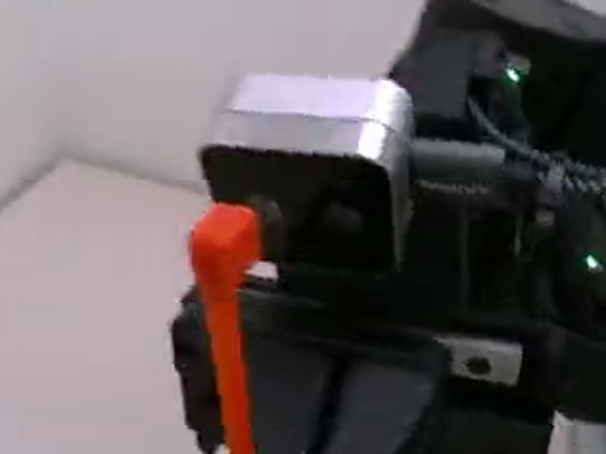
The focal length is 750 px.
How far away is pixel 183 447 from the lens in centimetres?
63.1

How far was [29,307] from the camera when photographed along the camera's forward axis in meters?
0.75

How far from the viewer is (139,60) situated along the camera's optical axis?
0.93 metres

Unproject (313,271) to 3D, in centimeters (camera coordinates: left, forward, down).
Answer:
(-0.2, 19.0, 1.1)

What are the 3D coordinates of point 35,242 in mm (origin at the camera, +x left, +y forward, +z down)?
(309, 846, 18)

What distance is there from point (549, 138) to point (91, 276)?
658mm

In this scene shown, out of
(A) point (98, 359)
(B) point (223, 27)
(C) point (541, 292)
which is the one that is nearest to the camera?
(C) point (541, 292)

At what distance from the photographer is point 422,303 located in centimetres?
19.0

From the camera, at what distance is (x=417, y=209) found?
0.17m

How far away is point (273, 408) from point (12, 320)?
62.7cm

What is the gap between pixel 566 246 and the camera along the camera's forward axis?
25.7 cm

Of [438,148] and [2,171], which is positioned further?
[2,171]

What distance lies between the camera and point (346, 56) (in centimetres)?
86.8

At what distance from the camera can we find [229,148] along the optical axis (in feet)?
0.51

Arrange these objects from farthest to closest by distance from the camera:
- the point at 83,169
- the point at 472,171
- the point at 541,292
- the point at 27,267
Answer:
the point at 83,169
the point at 27,267
the point at 541,292
the point at 472,171

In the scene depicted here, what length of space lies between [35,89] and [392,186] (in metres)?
0.86

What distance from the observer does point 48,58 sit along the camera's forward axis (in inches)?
36.92

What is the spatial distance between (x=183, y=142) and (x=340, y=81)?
84.3cm

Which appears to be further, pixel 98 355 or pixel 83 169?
pixel 83 169

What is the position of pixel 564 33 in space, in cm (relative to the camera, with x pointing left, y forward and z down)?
(-7.3, 21.6, -5.4)

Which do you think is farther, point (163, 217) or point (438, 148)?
point (163, 217)

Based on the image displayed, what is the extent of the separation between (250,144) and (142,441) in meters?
0.53
